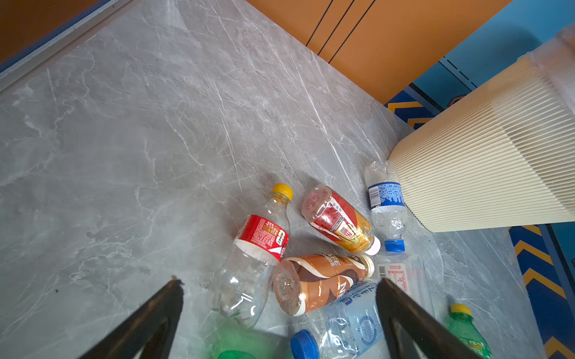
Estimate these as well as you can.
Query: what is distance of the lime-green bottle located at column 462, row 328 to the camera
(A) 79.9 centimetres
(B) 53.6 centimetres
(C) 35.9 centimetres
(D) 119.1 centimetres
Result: (C) 35.9 centimetres
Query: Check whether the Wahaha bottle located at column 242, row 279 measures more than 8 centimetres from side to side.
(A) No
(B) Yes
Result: (A) No
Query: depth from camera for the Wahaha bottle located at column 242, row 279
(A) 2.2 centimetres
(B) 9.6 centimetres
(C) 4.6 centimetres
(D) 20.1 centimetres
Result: (D) 20.1 centimetres
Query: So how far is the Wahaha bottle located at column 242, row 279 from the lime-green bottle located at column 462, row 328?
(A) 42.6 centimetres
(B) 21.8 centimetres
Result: (A) 42.6 centimetres
